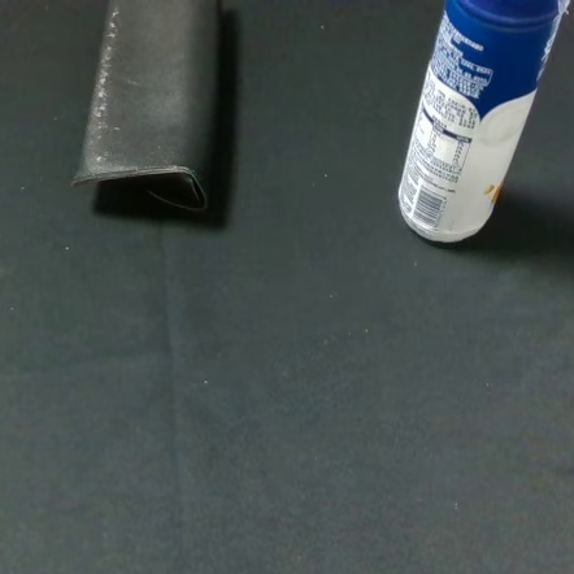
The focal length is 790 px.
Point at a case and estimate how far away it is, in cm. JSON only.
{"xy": [151, 98], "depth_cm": 43.3}
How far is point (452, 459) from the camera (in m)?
0.369
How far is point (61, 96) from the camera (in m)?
0.481
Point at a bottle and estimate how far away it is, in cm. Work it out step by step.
Pixel: (469, 124)
Edges: (421, 92), (522, 129)
Apparent size = √((522 − 421)² + (129 − 92)²) = 108 px
Physical size ≈ 4.9 cm
Distance = focal length × physical size / apparent size = 790 × 4.9 / 108 = 35.8 cm
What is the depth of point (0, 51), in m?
0.499
